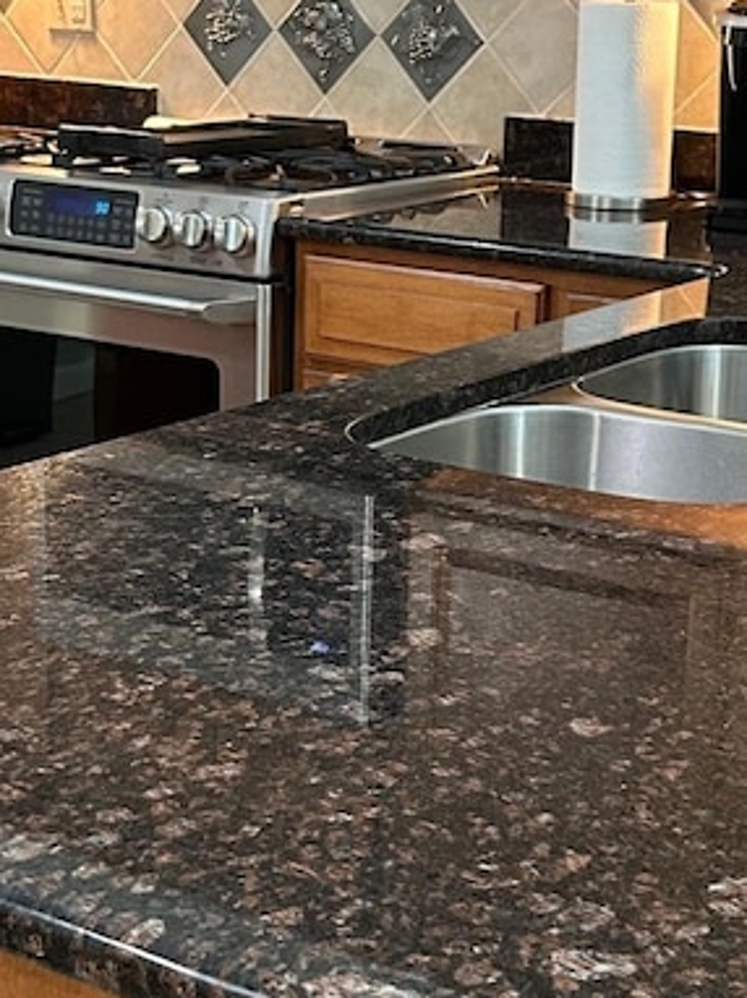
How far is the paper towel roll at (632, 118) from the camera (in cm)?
309.0
